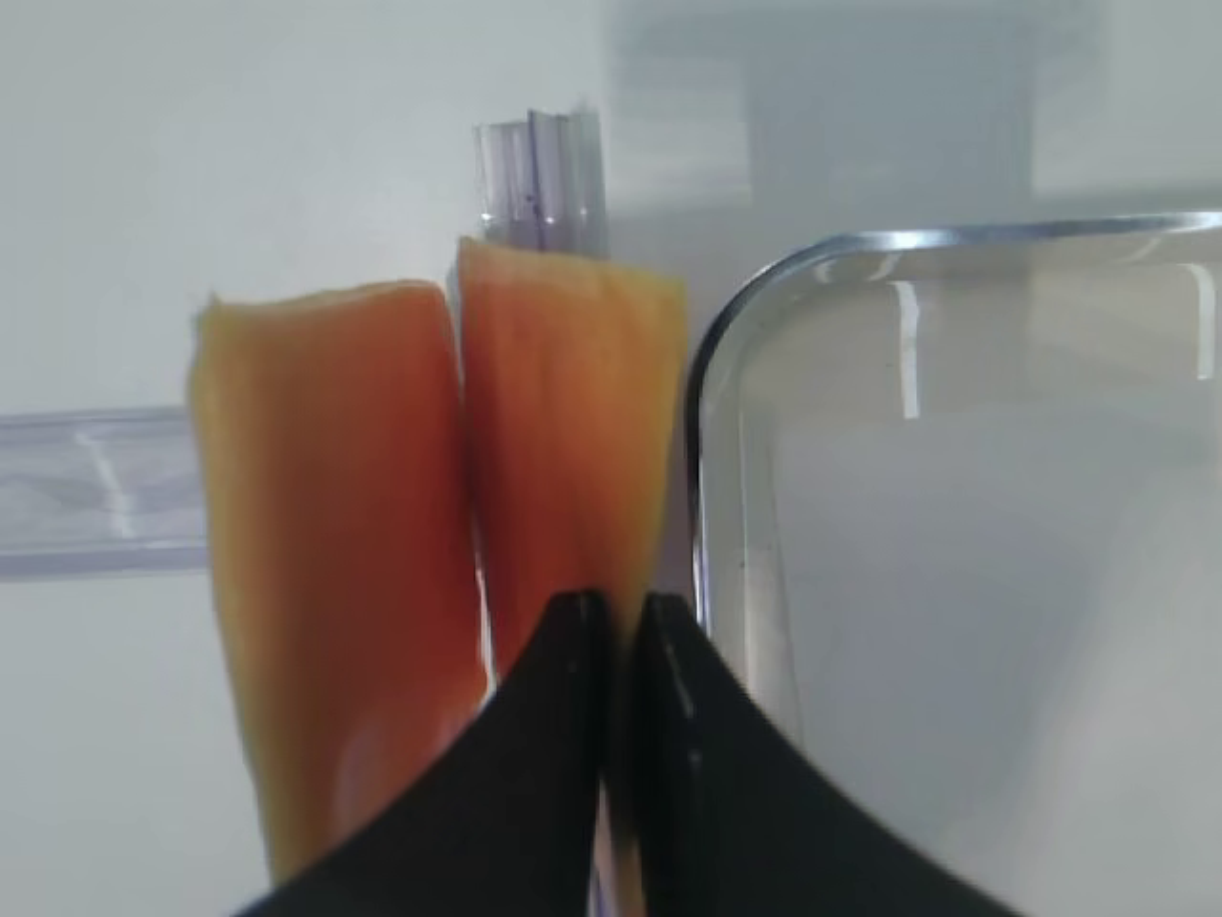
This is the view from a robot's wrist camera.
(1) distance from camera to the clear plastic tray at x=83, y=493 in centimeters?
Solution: Roughly 19.6 cm
